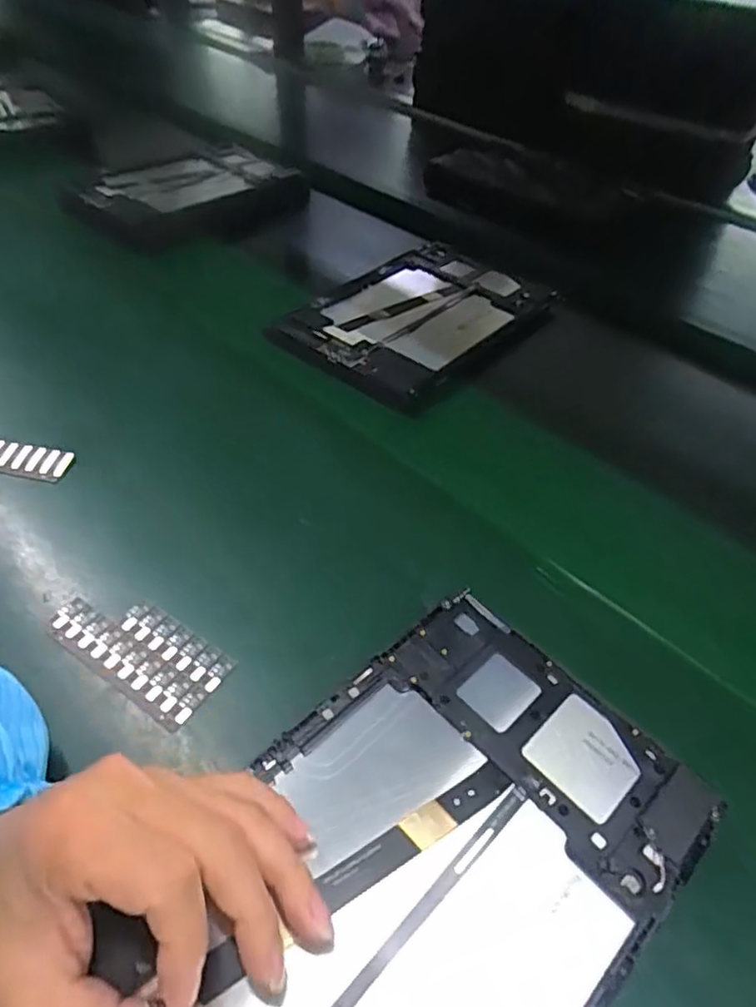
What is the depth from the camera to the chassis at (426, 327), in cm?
56.2
